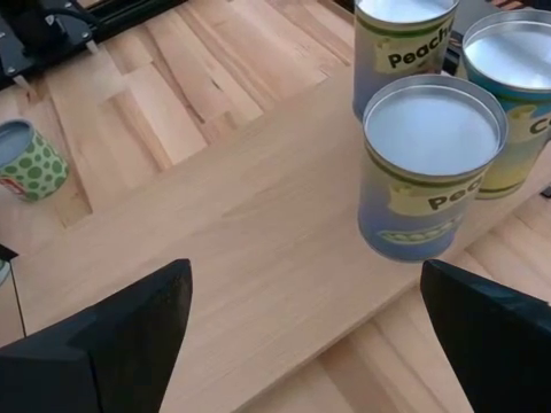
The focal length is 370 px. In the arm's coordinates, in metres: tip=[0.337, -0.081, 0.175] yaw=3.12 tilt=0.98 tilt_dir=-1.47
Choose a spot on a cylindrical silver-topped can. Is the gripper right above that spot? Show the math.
Cylindrical silver-topped can: pixel (403, 26)
Spot straight below the gripper: (338, 383)
Gap right in the picture ~ 0.063 m
Gap up in the picture ~ 0.178 m
Picture right, in the arm's axes = (cos(yaw), sin(yaw)) = (cos(3.12), sin(3.12)) = (-1.000, 0.022)
Picture up, in the arm's axes = (-sin(yaw), cos(yaw)) = (-0.022, -1.000)
Move = gap right * picture right + gap up * picture up = 0.063 * (-1.000, 0.022) + 0.178 * (-0.022, -1.000) = (-0.067, -0.177) m
Goal = tip + move = (0.337, -0.081) + (-0.067, -0.177) = (0.270, -0.258) m
Distance to move = sqrt((-0.067)**2 + (-0.177)**2) = 0.189 m
Lined up (within 0.02 m)? 0.189 >= 0.02, so no
